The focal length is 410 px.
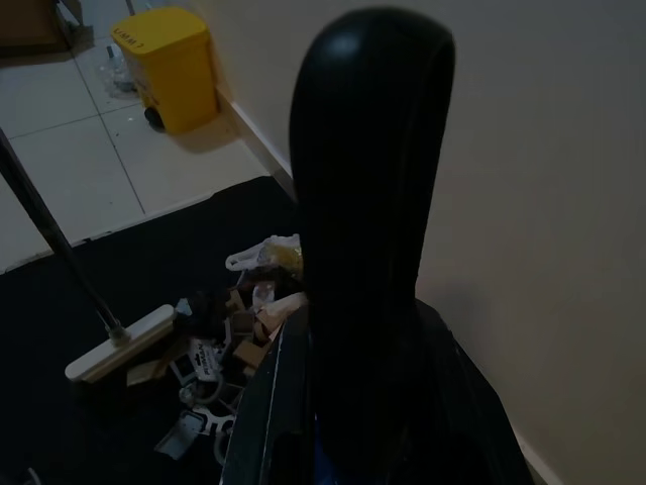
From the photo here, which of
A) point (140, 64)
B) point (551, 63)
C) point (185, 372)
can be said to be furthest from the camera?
point (140, 64)

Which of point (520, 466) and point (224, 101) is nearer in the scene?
point (520, 466)

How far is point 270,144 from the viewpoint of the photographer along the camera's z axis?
1.02 meters

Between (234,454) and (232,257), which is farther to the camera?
(232,257)

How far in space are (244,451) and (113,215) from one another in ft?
3.42

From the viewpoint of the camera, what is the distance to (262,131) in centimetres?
103.3

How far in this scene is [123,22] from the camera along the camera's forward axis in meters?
1.10

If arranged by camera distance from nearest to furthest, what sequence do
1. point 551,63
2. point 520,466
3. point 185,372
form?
point 520,466 < point 551,63 < point 185,372

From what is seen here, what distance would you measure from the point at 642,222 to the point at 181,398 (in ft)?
2.23

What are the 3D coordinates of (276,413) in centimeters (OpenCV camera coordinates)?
(-0.8, 2.8, 6.6)

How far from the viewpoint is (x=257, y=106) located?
0.99 metres

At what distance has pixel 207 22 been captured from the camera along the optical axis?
106.2 cm

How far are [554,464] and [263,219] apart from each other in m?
0.70

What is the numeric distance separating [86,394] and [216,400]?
0.23 metres

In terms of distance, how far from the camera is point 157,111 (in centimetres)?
115.4

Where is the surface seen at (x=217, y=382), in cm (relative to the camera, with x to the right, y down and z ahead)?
(-18.2, 24.9, 71.0)

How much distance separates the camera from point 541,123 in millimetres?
369

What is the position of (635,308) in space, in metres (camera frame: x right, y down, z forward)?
(0.278, 0.062, 0.361)

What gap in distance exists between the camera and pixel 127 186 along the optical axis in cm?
104.3

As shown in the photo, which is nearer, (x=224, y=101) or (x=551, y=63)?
(x=551, y=63)

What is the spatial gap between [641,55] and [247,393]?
1.156 ft

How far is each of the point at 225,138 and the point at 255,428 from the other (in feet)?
3.86

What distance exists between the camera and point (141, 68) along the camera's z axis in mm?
1033
